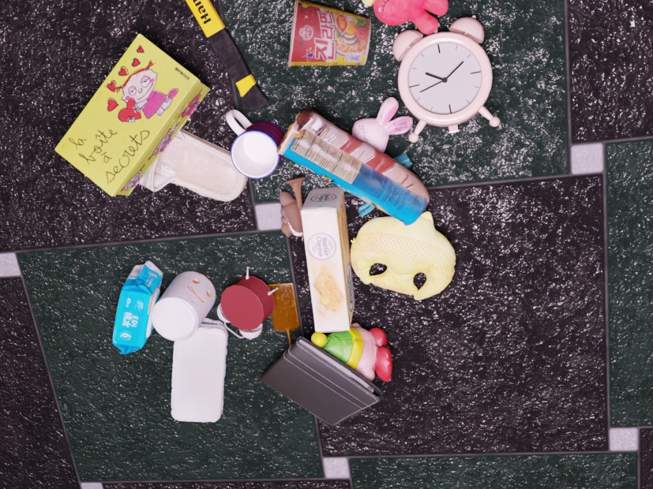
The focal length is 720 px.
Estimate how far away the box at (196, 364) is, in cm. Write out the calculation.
Edges: (205, 318), (198, 422)
True span: about 18.6 cm
Apparent span = sqrt((205 - 198)^2 + (422 - 318)^2) = 104 px
Depth = focal length * true span / apparent span = 720 * 18.6 / 104 = 128.8 cm
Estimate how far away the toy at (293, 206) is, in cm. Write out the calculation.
Edges: (292, 178), (290, 235)
True span: about 9.2 cm
Apparent span = sqrt((292 - 290)^2 + (235 - 178)^2) = 57 px
Depth = focal length * true span / apparent span = 720 * 9.2 / 57 = 116.2 cm
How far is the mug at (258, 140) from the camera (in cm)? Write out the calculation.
Edges: (241, 112), (241, 174)
True span: about 9.5 cm
Apparent span = 174 - 112 = 62 px
Depth = focal length * true span / apparent span = 720 * 9.5 / 62 = 110.3 cm
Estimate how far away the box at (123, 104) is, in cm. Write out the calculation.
Edges: (175, 60), (86, 176)
True span: about 22.3 cm
Apparent span = sqrt((175 - 86)^2 + (176 - 60)^2) = 146 px
Depth = focal length * true span / apparent span = 720 * 22.3 / 146 = 110.0 cm
